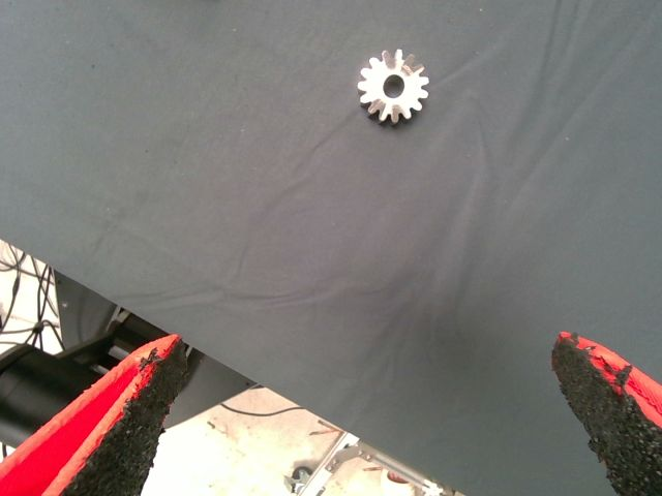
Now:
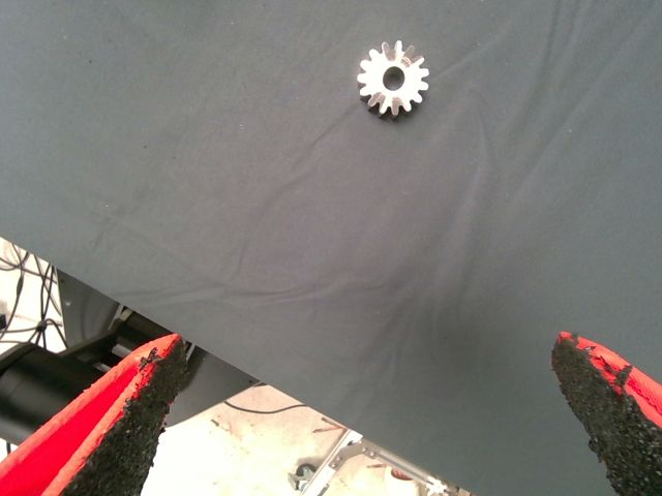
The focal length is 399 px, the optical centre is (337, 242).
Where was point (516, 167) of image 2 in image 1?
[514, 174]
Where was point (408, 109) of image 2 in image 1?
[407, 116]
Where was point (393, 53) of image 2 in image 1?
[393, 61]
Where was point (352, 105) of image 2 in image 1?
[352, 112]
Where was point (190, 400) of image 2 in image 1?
[188, 402]
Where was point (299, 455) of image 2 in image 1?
[295, 457]
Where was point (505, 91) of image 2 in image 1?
[503, 99]
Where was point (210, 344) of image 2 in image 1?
[208, 347]
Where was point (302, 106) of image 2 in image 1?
[303, 113]
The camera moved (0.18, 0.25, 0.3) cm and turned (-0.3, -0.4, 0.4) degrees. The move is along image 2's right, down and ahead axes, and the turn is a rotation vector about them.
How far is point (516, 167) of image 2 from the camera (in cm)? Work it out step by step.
In image 1: (514, 174)
Lens distortion: small
Without the rotation = (514, 174) rotated by (0.3, 0.4, -0.4) degrees = (517, 170)
Parallax in y = 170 - 167 = 3 px, too small to triangulate
Estimated depth ~ 32.6 cm
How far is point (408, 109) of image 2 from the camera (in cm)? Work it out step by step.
In image 1: (407, 116)
Lens distortion: small
Without the rotation = (407, 116) rotated by (0.3, 0.4, -0.4) degrees = (409, 113)
Parallax in y = 113 - 109 = 4 px, too small to triangulate
Estimated depth ~ 29.5 cm
